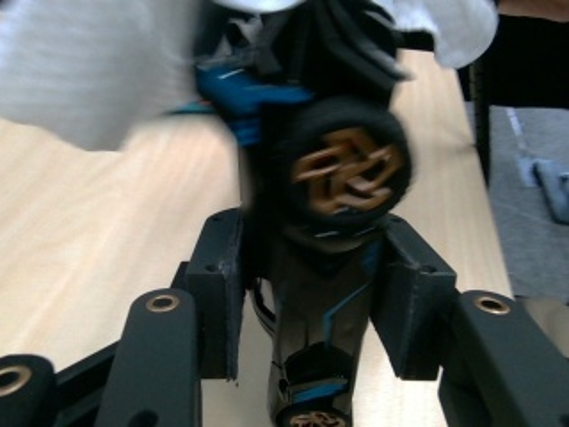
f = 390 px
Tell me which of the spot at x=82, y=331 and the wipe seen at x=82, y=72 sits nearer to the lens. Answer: It's the wipe seen at x=82, y=72.
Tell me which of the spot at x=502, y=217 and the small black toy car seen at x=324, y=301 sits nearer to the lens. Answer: It's the small black toy car seen at x=324, y=301.
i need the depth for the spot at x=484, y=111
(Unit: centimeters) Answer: I'd say 28.5 cm.
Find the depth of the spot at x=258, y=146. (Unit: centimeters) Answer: Looks like 7.0 cm.
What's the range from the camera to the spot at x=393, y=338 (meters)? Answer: 0.081 m.
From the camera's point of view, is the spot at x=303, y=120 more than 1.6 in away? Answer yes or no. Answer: Yes.
